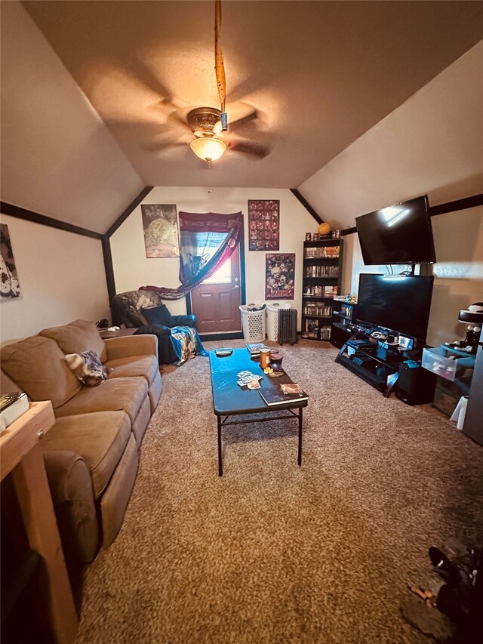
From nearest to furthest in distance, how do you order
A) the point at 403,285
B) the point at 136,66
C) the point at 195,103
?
the point at 136,66 < the point at 195,103 < the point at 403,285

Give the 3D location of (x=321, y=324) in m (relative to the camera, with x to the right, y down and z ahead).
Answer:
(1.52, 0.04, 4.74)

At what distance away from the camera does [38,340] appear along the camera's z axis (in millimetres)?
1846

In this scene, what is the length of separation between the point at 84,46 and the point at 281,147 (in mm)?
1980

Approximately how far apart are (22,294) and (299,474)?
8.63 ft

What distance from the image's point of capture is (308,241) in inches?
174

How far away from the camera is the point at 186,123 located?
88.9 inches

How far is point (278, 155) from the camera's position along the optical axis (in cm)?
306

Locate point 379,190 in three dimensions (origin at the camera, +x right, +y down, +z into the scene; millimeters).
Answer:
(1689, -1610, 3053)

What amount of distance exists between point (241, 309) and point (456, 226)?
300cm

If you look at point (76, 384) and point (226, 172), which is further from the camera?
point (226, 172)

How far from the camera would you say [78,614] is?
1.03 m

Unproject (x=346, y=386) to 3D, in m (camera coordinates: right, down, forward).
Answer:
(1.20, 0.74, 2.85)

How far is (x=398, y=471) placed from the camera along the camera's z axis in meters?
1.70

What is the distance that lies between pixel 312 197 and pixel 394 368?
3.07m

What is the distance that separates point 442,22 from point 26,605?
10.6 feet

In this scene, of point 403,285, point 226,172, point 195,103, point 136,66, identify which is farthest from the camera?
point 226,172

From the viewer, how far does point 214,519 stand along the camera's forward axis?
1410 mm

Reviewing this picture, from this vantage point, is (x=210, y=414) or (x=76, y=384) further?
(x=210, y=414)

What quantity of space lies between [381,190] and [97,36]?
2991 mm

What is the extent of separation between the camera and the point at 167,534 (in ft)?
4.39

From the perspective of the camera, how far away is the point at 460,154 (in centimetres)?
212

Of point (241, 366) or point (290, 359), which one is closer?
point (241, 366)
